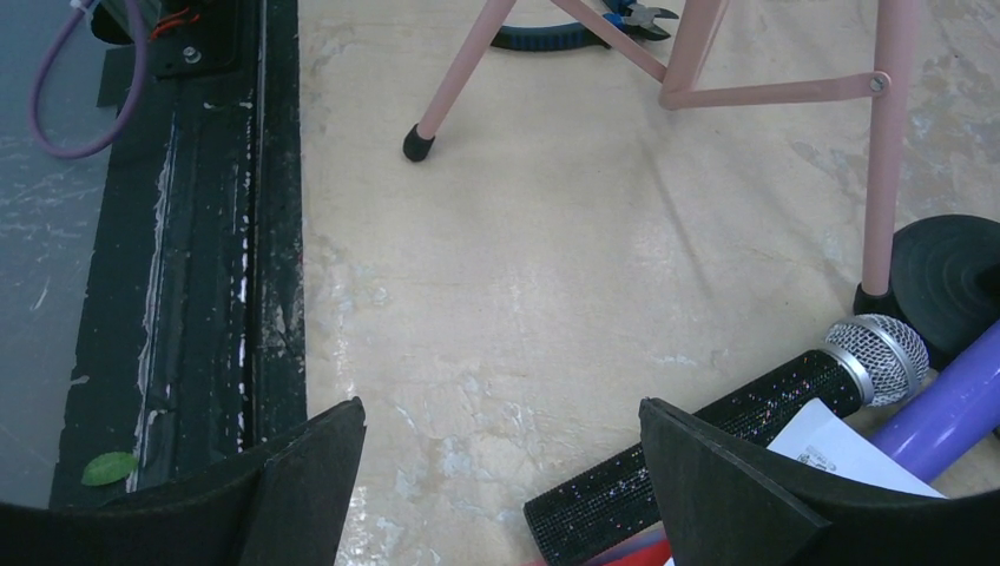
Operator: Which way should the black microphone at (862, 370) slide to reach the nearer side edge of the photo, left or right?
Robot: Right.
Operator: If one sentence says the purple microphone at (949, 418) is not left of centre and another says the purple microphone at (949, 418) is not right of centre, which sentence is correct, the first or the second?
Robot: The first.
